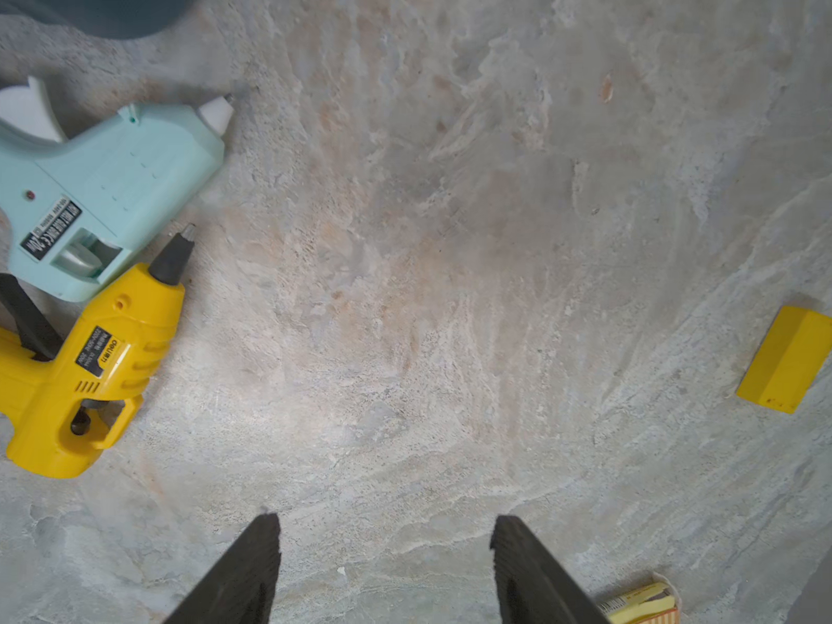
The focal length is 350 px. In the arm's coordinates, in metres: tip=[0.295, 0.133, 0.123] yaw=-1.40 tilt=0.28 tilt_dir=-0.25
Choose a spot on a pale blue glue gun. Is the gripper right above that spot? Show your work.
Pale blue glue gun: pixel (86, 196)
Where the gripper would land: (364, 381)
Offset right in the image ≈ -0.119 m
Offset up in the image ≈ 0.089 m
Image right, in the arm's axes = (cos(yaw), sin(yaw)) = (cos(-1.40), sin(-1.40)) = (0.170, -0.985)
Image up, in the arm's axes = (-sin(yaw), cos(yaw)) = (0.985, 0.170)
Move = offset right * image right + offset up * image up = -0.119 * (0.170, -0.985) + 0.089 * (0.985, 0.170) = (0.067, 0.132) m
New position = tip + move = (0.295, 0.133) + (0.067, 0.132) = (0.362, 0.265) m
Length of the move = sqrt(0.067^2 + 0.132^2) = 0.148 m
Lined up (within 0.02 m)? 0.148 >= 0.02, so no
